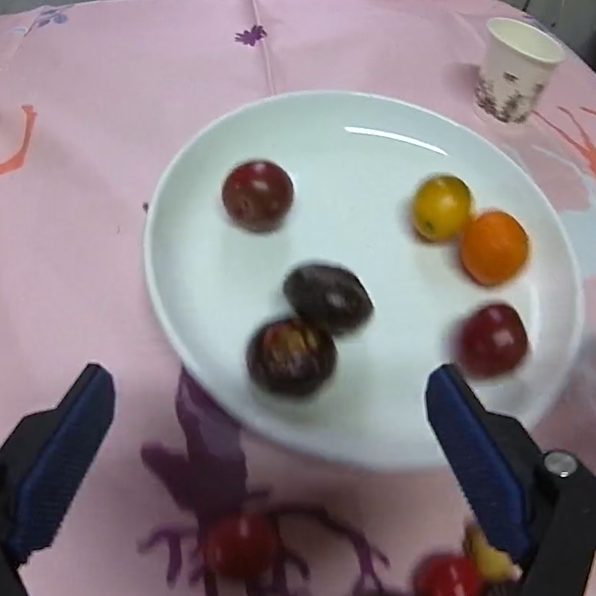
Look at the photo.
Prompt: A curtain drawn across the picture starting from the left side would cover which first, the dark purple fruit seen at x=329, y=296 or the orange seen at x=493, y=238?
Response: The dark purple fruit.

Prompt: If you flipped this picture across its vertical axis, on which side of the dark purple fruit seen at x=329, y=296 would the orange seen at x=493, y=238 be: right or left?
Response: Left.

